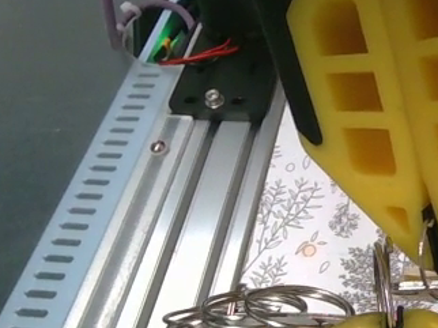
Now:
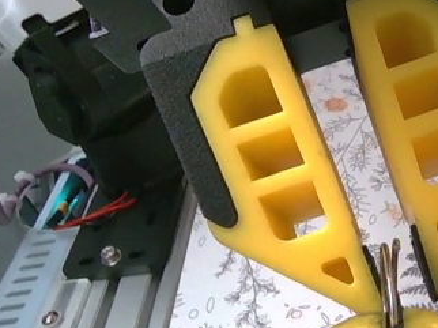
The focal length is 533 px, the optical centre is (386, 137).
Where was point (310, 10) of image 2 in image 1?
moved
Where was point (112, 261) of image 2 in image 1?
[215, 105]
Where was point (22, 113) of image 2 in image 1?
out of view
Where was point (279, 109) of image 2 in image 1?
moved
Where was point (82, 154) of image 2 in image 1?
out of view
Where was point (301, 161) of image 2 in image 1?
moved
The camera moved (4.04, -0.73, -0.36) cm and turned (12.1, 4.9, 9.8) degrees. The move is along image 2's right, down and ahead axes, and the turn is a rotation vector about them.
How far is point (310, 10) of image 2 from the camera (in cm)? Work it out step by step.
Match in image 1: it moved, so can't triangulate
Depth by eye ≈ 14.1 cm
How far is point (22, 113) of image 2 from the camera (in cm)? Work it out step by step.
Match in image 1: out of view, so can't triangulate
Depth by eye ≈ 53.4 cm
